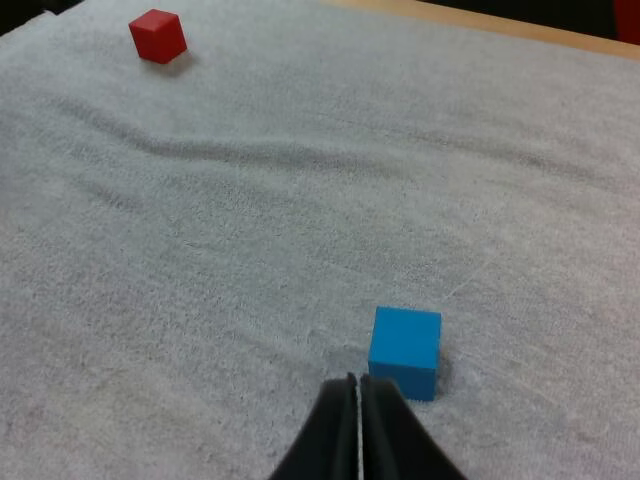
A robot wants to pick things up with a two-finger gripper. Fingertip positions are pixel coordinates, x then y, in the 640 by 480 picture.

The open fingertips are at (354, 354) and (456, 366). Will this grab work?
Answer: Yes

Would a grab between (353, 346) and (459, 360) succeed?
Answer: Yes

